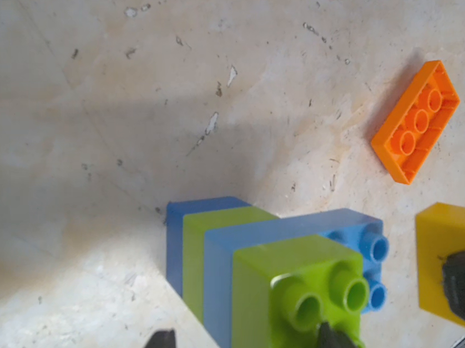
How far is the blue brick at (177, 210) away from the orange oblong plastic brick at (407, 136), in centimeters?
about 13.7cm

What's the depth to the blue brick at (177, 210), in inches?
about 5.6in

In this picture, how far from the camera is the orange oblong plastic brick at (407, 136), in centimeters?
about 20.8cm

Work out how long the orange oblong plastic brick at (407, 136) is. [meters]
about 0.066m

